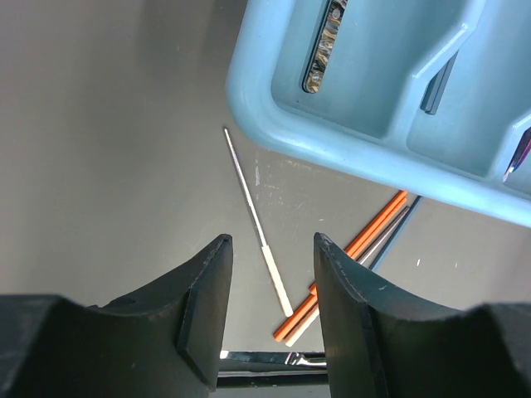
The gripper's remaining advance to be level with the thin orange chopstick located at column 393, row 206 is 4.7 inches.
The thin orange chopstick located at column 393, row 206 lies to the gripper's right.
